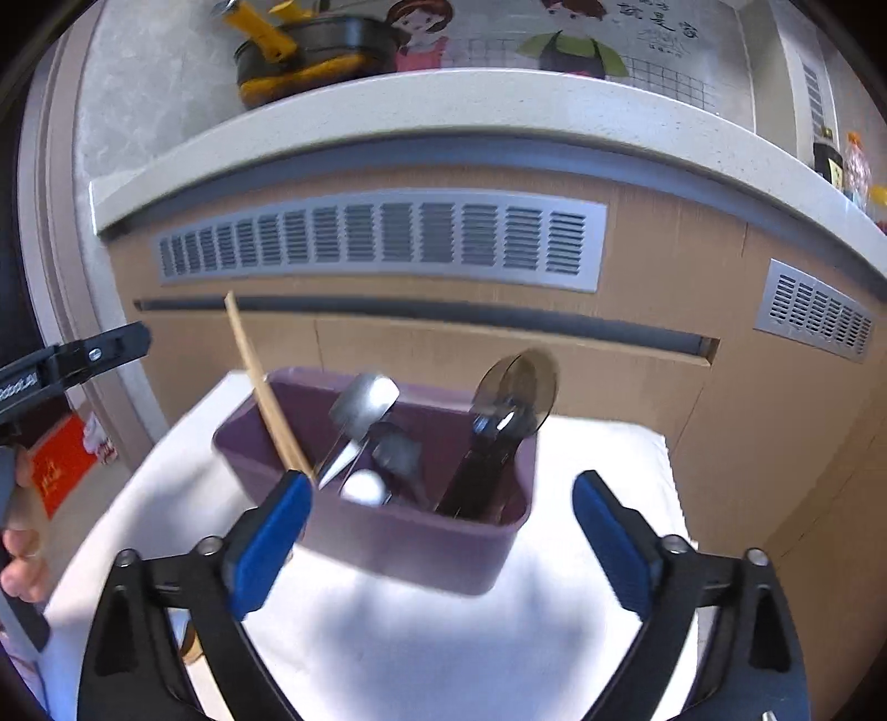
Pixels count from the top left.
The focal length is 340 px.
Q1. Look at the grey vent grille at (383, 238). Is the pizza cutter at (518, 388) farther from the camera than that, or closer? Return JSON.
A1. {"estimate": "closer"}

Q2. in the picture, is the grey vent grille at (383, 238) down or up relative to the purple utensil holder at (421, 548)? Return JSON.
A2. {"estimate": "up"}

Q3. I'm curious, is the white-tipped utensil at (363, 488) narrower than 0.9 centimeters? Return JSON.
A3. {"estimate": false}

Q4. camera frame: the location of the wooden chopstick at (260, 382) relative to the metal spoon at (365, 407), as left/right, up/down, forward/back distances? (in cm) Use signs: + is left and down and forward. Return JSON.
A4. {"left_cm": 7.3, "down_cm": -1.5, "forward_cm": 0.0}

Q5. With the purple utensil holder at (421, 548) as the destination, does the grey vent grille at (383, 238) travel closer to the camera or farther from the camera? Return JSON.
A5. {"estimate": "closer"}

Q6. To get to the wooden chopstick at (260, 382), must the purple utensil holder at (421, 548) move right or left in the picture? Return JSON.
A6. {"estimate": "left"}

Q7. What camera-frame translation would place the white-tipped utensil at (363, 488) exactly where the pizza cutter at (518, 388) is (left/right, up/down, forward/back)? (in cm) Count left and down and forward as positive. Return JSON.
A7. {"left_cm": -7.6, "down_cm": -4.8, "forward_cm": 1.7}

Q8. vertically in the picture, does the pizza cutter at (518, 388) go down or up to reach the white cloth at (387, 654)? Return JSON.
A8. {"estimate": "down"}

